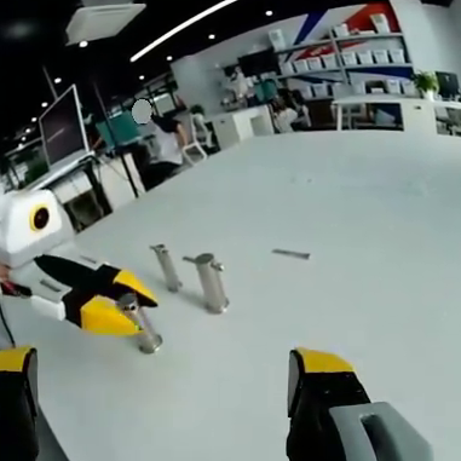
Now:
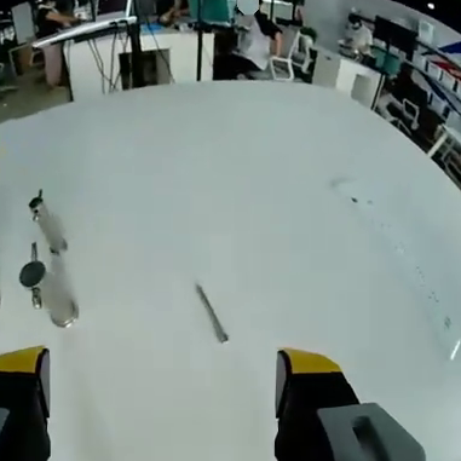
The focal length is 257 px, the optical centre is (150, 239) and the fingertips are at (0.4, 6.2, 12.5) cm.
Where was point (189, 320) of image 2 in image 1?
[282, 263]
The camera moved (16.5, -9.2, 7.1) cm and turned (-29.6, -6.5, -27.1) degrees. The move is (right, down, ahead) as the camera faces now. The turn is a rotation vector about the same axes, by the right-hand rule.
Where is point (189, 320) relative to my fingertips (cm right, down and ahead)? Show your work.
In image 1: (282, 263)
Lens distortion: too large to triangulate
Depth ≈ 18.9 cm
Right of the camera ≈ 3.0 cm
Down from the camera ≈ 6.3 cm
Offset = (right, down, depth) - fingertips = (3.0, 6.3, 18.9) - (0.4, 6.2, 12.5) = (2.6, 0.1, 6.4) cm
Between the fingers? no
